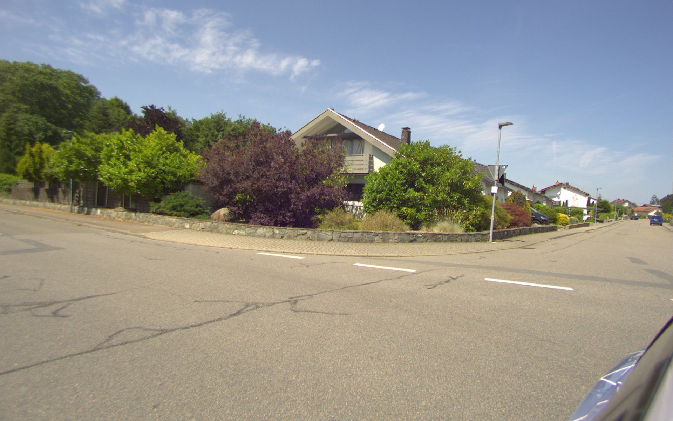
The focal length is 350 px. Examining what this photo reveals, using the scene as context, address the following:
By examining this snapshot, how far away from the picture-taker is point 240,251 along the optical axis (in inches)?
390

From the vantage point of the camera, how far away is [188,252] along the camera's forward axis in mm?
9324

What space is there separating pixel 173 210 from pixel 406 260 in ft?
37.9

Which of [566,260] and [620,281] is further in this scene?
[566,260]

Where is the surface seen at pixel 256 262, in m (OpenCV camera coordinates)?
(-1.74, 1.24, 8.08)

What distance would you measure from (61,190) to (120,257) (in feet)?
65.6

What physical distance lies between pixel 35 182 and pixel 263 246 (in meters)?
24.2

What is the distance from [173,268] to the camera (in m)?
6.96

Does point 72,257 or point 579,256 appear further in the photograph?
point 579,256

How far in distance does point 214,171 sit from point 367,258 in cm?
794

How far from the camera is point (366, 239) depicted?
12.8 meters

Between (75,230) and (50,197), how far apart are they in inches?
564

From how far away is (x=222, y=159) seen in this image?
14797 mm

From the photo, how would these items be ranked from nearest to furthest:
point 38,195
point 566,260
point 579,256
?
point 566,260
point 579,256
point 38,195

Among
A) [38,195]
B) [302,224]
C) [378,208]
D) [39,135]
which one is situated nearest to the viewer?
[302,224]

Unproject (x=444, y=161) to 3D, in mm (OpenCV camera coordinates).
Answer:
(6296, -2432, 19462)

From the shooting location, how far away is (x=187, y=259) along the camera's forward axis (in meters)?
8.01

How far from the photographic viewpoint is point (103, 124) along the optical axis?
181 ft

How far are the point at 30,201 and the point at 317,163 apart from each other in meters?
24.5

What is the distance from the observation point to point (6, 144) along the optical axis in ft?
119

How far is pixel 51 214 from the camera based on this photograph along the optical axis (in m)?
19.4

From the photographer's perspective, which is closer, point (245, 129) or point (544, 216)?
point (245, 129)

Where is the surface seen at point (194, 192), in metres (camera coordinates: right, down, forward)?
(-6.93, -0.70, 17.53)
